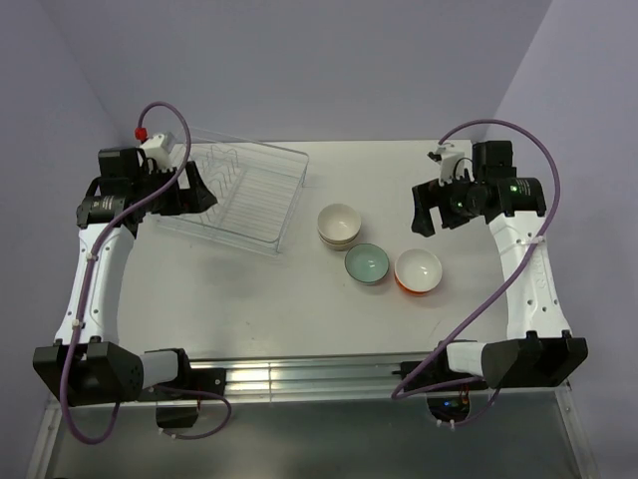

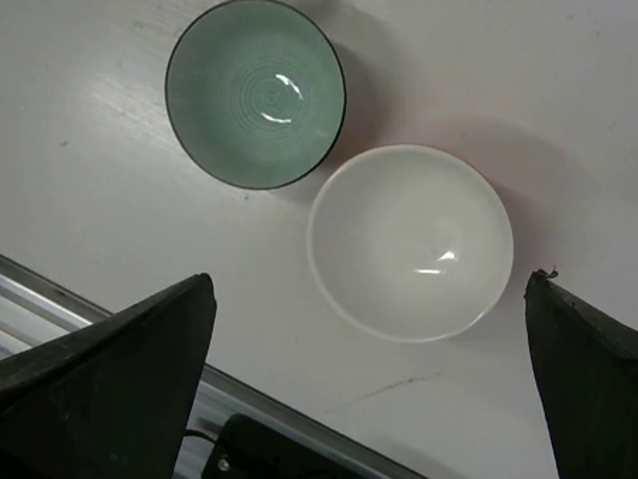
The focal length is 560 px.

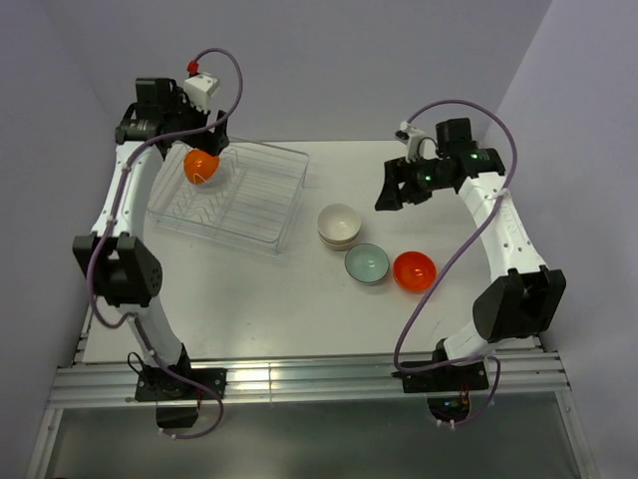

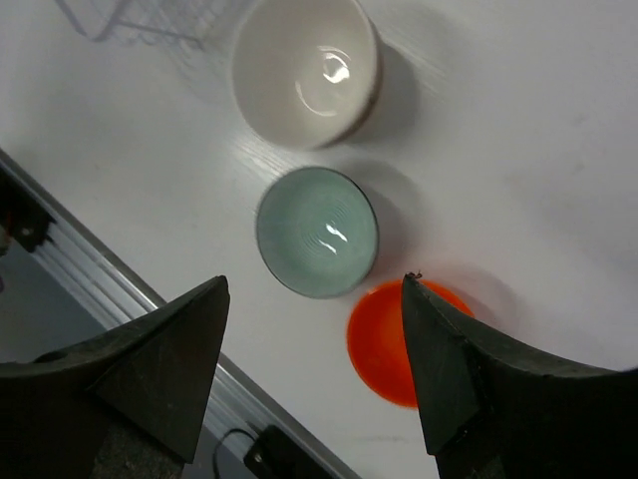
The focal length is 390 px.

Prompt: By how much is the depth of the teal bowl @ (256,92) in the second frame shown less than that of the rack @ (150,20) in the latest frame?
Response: 0.060m

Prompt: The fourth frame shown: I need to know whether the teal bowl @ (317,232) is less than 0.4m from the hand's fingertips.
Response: Yes

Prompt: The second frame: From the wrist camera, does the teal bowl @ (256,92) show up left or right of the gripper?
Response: Left

